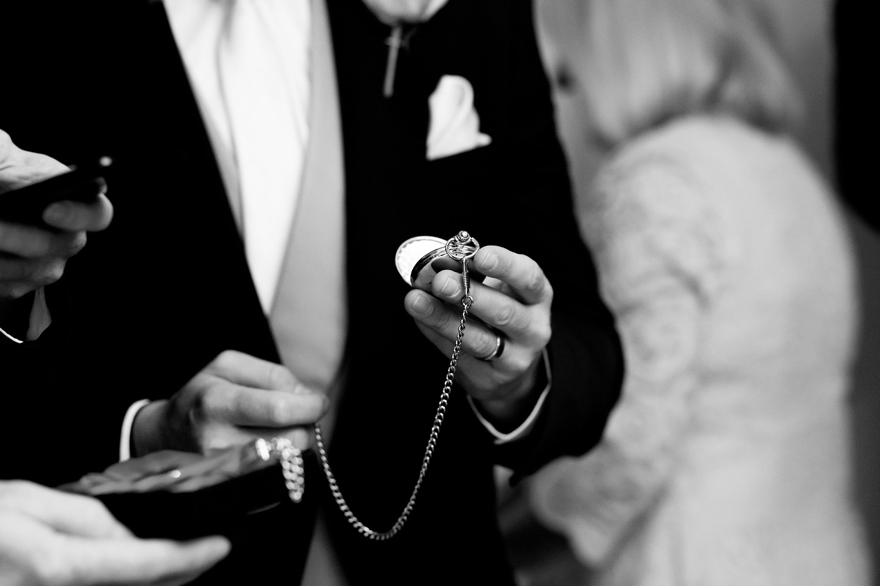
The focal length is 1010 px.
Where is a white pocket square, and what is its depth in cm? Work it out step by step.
Pixel: (453, 119)
Edges: (453, 76), (453, 154)
Size in the image = 154 - 76 = 78 px
Actual size ≈ 6.5 cm
Distance = focal length * actual size / size in the image = 1010 * 6.5 / 78 = 84.2 cm
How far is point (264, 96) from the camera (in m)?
0.805
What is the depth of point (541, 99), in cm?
93.5
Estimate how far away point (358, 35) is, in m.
0.832
